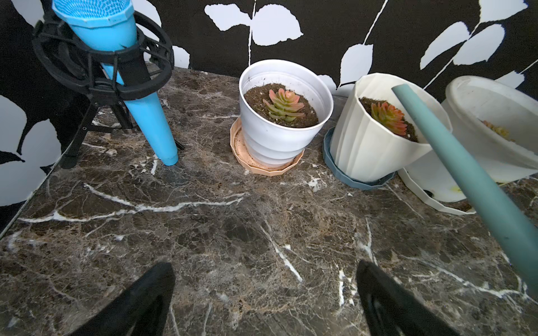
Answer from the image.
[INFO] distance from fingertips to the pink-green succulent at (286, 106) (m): 0.216
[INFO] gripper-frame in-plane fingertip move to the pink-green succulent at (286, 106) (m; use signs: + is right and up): [0.032, 0.034]
